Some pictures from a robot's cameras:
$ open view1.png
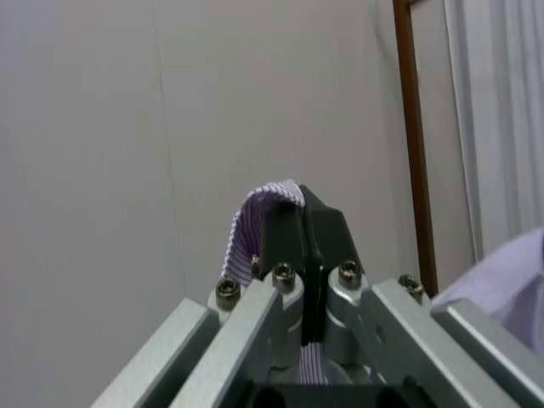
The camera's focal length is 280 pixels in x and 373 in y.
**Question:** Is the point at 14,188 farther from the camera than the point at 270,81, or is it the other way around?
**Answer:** The point at 270,81 lies farther out.

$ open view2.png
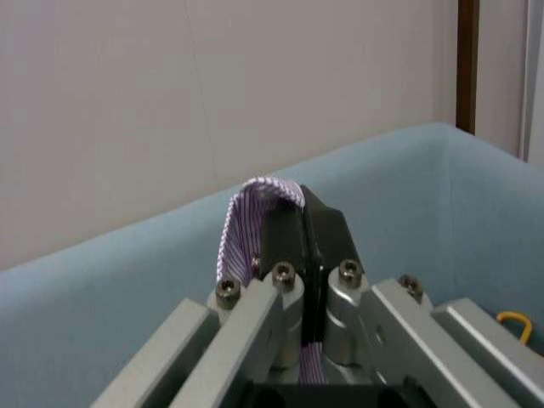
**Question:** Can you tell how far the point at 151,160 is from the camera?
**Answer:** Somewhere near 58.6 cm.

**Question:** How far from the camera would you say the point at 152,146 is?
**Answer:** Depth: 58.2 cm.

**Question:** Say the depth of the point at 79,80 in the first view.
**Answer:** The depth is 50.9 cm.

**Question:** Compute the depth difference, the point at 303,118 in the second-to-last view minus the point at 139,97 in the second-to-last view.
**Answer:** Something like 18.6 cm.

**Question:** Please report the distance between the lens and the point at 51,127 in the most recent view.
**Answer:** Maybe 50.6 cm.

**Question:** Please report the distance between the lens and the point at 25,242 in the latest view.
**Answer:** It's about 52.5 cm away.

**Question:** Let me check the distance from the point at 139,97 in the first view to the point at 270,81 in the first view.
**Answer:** Somewhere around 31.0 cm.

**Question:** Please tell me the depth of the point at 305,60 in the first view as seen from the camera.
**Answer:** Roughly 74.7 cm.

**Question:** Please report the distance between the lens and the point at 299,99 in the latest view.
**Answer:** Depth: 66.9 cm.

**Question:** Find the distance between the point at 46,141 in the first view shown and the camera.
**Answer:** 48.7 cm or so.

